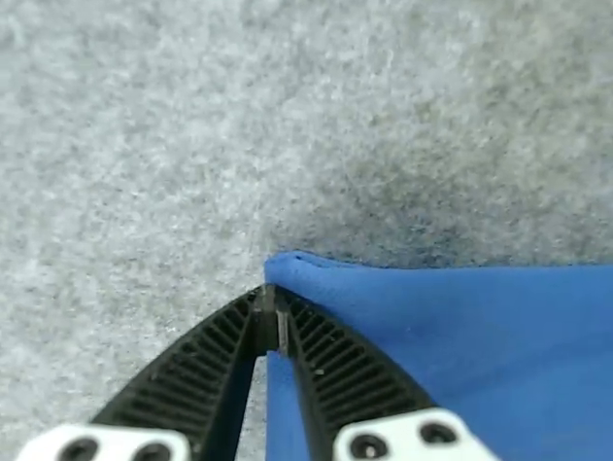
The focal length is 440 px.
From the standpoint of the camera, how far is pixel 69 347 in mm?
136

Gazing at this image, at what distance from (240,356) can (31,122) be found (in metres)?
0.07

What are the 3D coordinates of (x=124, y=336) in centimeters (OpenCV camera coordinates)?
(-5.5, 3.2, 13.4)

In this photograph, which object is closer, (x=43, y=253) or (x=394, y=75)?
(x=394, y=75)

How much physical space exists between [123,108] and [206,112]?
0.064 feet

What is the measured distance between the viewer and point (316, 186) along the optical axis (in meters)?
0.11

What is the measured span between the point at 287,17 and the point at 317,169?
1.38 inches

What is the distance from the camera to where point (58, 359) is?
138 millimetres

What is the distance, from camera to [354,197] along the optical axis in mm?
115

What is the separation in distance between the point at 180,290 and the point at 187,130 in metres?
0.05

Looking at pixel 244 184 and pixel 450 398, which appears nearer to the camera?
pixel 244 184

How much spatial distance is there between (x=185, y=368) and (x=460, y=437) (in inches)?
2.12

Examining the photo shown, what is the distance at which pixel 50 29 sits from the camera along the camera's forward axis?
0.10 meters

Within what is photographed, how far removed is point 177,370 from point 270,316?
2.8 centimetres

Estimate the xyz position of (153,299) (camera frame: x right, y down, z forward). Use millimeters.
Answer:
(-44, 20, 128)

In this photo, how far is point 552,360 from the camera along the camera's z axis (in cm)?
12.9

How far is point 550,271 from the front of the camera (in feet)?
0.39

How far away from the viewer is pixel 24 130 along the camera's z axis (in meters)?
0.11

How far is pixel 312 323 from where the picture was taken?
107 millimetres

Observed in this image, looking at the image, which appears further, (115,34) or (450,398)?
(450,398)

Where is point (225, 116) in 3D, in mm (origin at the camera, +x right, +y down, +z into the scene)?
(-19, -27, 105)
